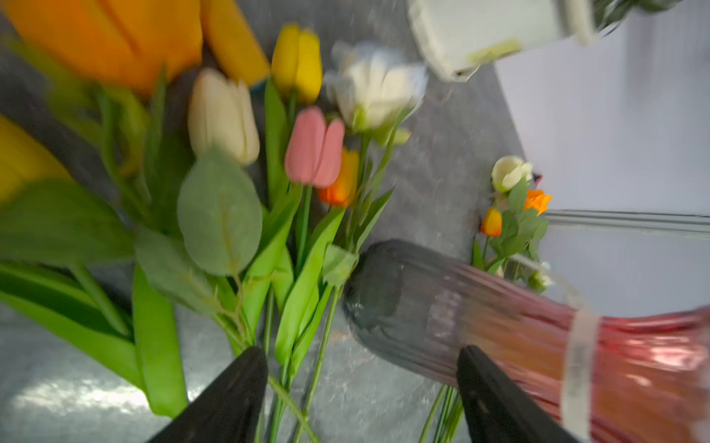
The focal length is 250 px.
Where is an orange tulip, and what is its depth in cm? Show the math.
Pixel: (338, 194)
Opposite edges: (330, 204), (359, 156)
Size in the image = sqrt((359 - 330)**2 + (204 - 156)**2) = 56 px
Physical size ~ 4.3 cm
Depth = focal length * physical size / size in the image = 250 * 4.3 / 56 = 19.2 cm
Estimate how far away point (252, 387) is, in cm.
8.4
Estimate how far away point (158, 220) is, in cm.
12.3
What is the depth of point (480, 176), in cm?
42.3
